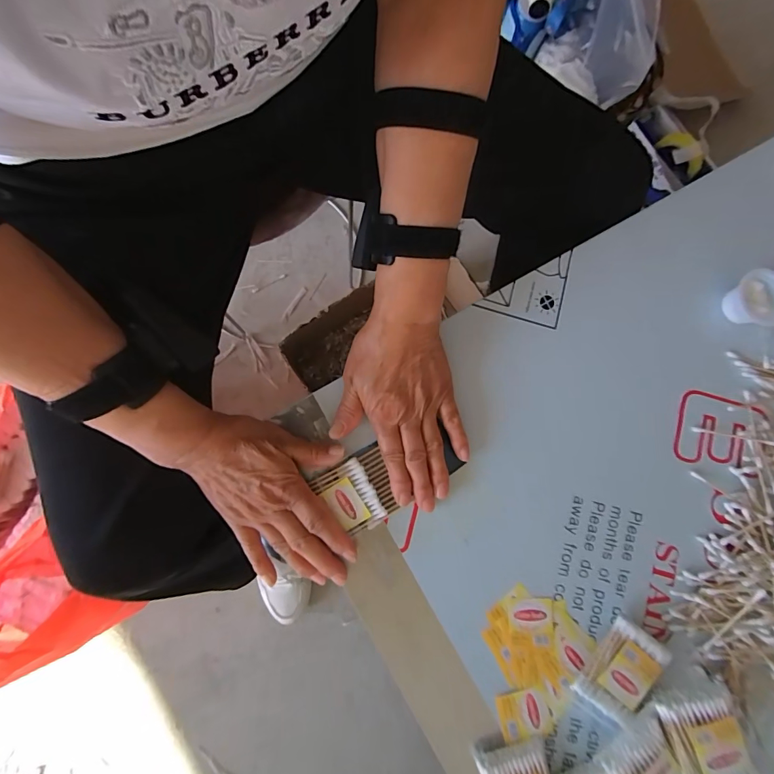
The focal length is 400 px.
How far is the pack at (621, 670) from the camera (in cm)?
34.5
